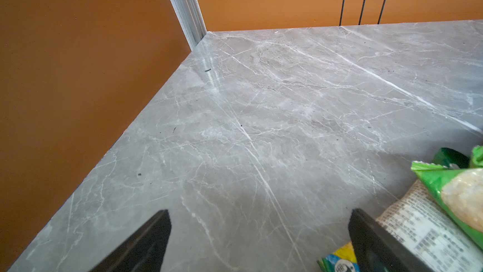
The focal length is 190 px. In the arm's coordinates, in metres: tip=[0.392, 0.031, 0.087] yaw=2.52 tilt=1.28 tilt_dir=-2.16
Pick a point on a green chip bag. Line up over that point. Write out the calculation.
Green chip bag: at (479, 207)
Going straight down, the gripper lands at: (270, 257)
Gap right in the picture ≈ 0.125 m
Gap up in the picture ≈ 0.007 m
Picture right, in the arm's axes = (cos(yaw), sin(yaw)) = (cos(2.52), sin(2.52)) = (-0.813, 0.582)
Picture up, in the arm's axes = (-sin(yaw), cos(yaw)) = (-0.582, -0.813)
Move = gap right * picture right + gap up * picture up = 0.125 * (-0.813, 0.582) + 0.007 * (-0.582, -0.813) = (-0.106, 0.067) m
New position = tip + move = (0.392, 0.031) + (-0.106, 0.067) = (0.286, 0.098) m
Length of the move = sqrt((-0.106)^2 + 0.067^2) = 0.125 m
Lined up before moving (within 0.02 m)? 0.125 >= 0.02, so no
